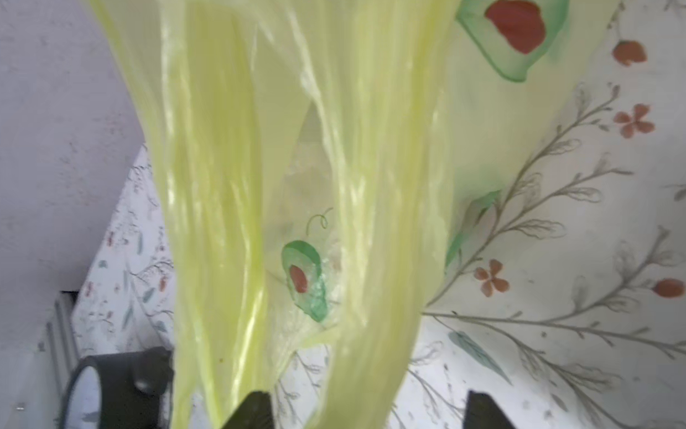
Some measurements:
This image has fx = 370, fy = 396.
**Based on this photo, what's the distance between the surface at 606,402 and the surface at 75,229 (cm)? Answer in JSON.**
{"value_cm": 58.8}

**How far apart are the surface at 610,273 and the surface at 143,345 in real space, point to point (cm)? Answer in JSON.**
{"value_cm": 36.4}

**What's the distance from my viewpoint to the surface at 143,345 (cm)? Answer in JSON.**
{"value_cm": 35.0}

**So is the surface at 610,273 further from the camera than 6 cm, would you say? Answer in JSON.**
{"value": true}

